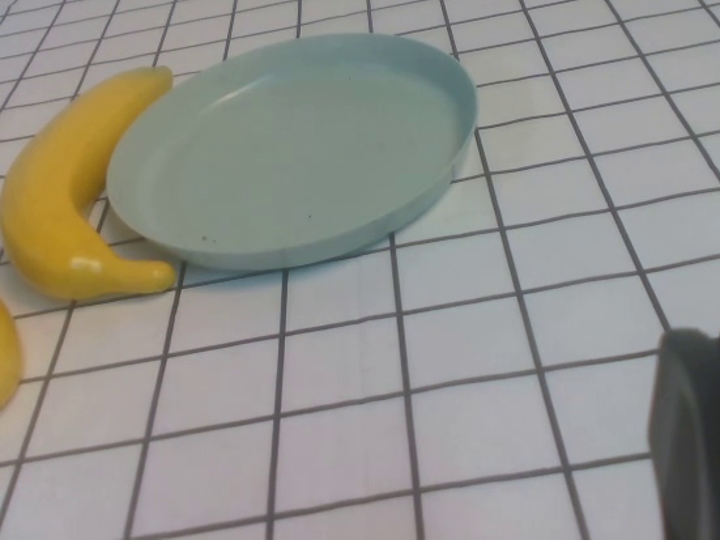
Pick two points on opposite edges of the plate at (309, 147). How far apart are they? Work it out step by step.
Actual span ~ 18.6 cm
Opposite edges: (110, 199), (476, 108)
Span in the image = sqrt((476 - 110)**2 + (199 - 108)**2) = 377 px
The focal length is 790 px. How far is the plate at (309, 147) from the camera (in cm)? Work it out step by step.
Depth = focal length * actual span / span in the image = 790 * 18.6 / 377 = 39.0 cm
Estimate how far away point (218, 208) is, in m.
0.39
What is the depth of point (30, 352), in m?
0.34
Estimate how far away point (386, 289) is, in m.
0.33
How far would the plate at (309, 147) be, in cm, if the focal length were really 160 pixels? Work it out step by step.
Depth = focal length * actual span / span in the image = 160 * 18.6 / 377 = 7.9 cm
